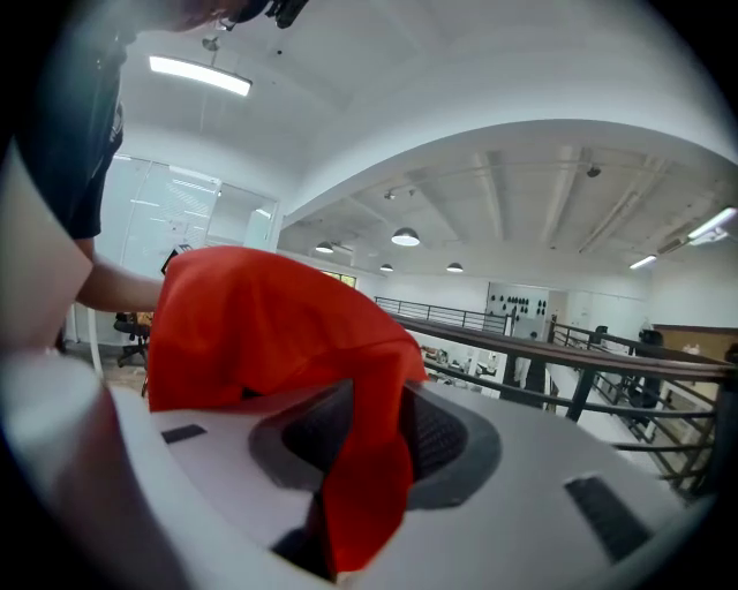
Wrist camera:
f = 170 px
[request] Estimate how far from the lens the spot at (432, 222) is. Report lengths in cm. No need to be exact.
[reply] 540 cm
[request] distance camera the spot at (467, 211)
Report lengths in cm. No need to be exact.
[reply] 441 cm
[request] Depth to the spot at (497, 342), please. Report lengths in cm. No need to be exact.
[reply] 82 cm
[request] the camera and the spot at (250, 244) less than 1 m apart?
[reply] no
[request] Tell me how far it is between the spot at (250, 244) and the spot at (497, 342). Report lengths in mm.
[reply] 3487 mm
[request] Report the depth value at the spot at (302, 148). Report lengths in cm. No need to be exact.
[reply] 259 cm
